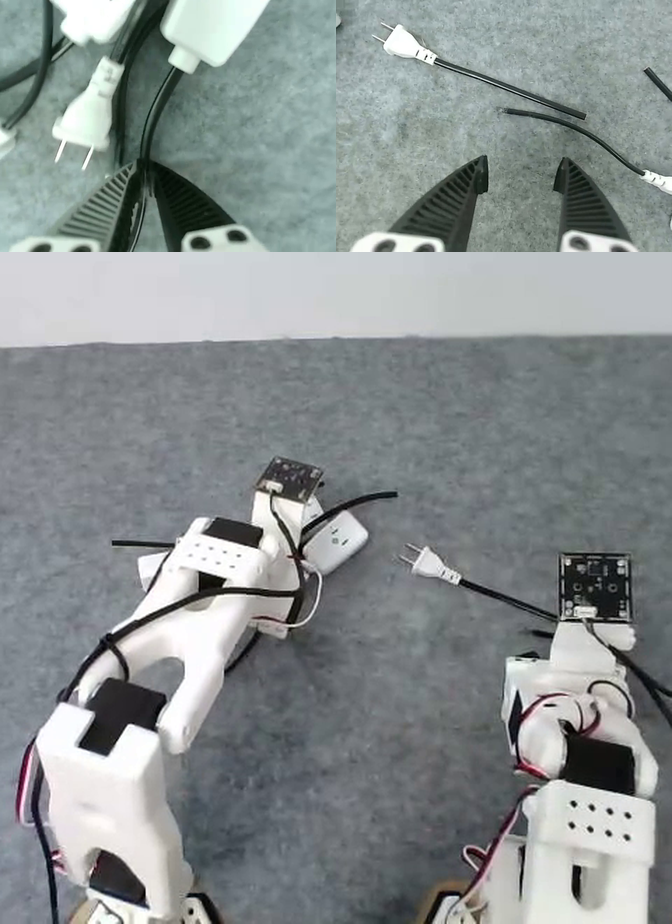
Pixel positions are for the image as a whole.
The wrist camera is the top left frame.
How far is the white outlet socket seen at (210, 25) from where the picture was taken?
Answer: approximately 86 mm
please estimate depth for the white two-prong plug seen at (84, 124)
Answer: approximately 102 mm
what is distance of pixel (123, 214) to the camera
Answer: approximately 88 mm
which of pixel (243, 128) and pixel (117, 222) does the camera see from farther away
Answer: pixel (243, 128)
